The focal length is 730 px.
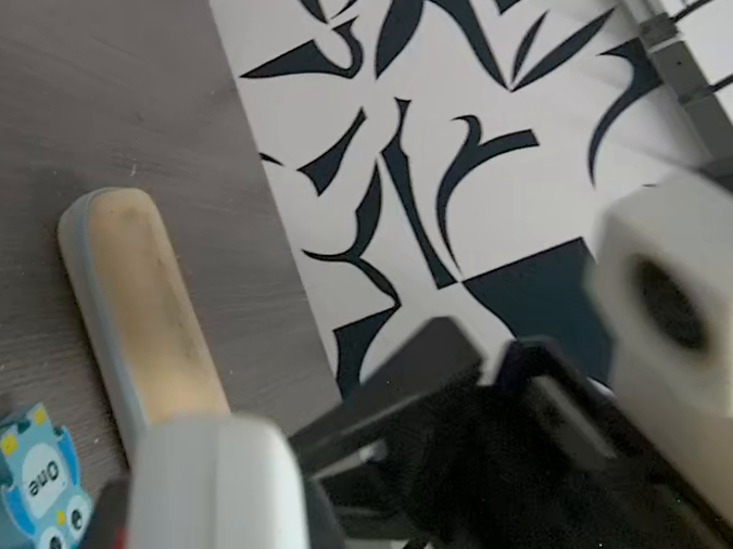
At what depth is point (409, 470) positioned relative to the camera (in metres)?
0.23

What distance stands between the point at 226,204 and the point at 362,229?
0.772 feet

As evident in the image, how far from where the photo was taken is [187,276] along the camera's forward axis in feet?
1.88

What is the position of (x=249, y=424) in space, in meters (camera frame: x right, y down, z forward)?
(-0.011, 0.012, 0.067)

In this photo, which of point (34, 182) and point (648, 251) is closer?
point (648, 251)

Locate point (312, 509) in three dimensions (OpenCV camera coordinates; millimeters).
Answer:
(-7, 25, 93)

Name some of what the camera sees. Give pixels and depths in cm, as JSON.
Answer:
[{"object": "tan oblong case", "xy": [150, 309], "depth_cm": 41.5}]

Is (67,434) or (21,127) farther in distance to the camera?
(21,127)

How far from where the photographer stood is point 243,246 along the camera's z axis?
0.71 m

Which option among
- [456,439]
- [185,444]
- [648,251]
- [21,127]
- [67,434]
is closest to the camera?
[185,444]

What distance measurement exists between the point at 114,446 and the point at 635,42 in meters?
0.68

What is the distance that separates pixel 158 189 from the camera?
57.1 cm

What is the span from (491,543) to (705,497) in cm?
5.8

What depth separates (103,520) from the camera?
8.6 centimetres

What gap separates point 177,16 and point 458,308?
1.436 ft

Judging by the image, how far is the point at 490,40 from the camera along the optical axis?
87.0cm

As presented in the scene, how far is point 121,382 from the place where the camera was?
404 mm

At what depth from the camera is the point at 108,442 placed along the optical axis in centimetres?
40.9
